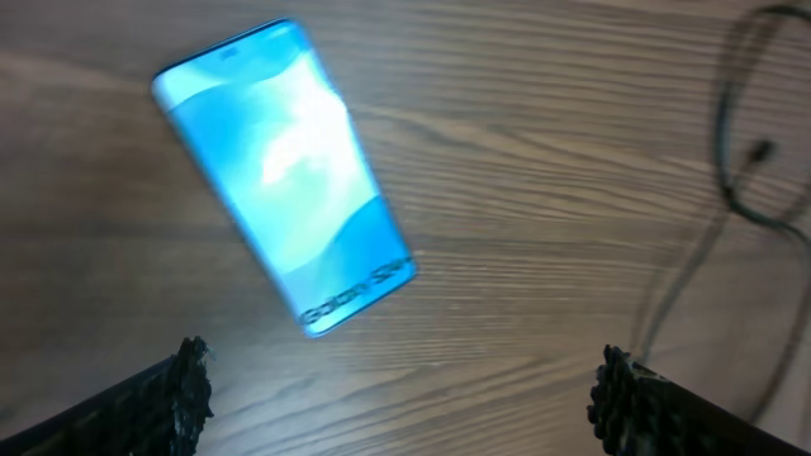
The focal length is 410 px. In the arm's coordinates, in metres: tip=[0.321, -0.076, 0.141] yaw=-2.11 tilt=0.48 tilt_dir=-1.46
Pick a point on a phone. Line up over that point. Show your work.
Phone: at (249, 99)
Where the gripper would land: (305, 249)
Error right in the picture ~ -0.026 m
Error up in the picture ~ 0.077 m
Picture right, in the arm's axes = (cos(yaw), sin(yaw)) = (cos(-2.11), sin(-2.11)) = (-0.513, -0.858)
Picture up, in the arm's axes = (-sin(yaw), cos(yaw)) = (0.858, -0.513)
Move = error right * picture right + error up * picture up = -0.026 * (-0.513, -0.858) + 0.077 * (0.858, -0.513) = (0.079, -0.017) m
Target = tip + move = (0.321, -0.076) + (0.079, -0.017) = (0.400, -0.093) m
Distance to move = sqrt(0.079**2 + (-0.017)**2) = 0.081 m
Lined up before the move (within 0.02 m)? 0.081 >= 0.02, so no
